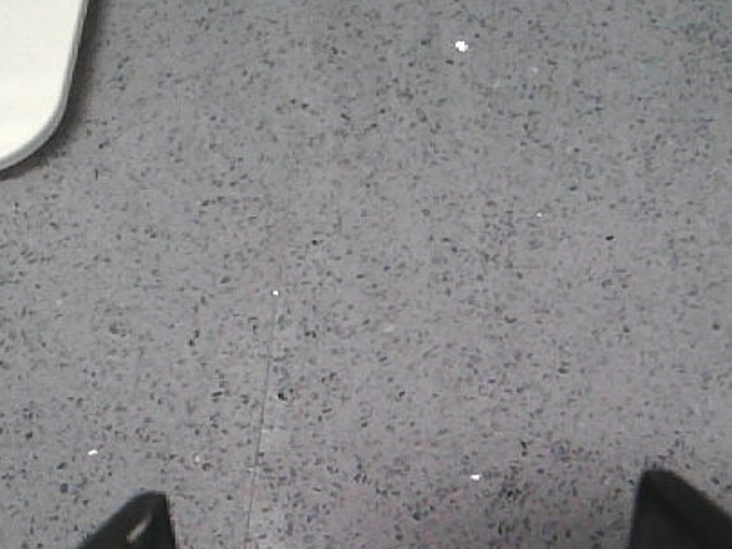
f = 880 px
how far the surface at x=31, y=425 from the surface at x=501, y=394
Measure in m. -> 0.158 m.
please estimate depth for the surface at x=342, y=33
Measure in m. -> 0.372 m.
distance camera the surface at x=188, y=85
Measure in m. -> 0.366 m.
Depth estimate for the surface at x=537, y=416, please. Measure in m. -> 0.288 m.
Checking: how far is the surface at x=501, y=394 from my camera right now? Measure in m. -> 0.292 m.
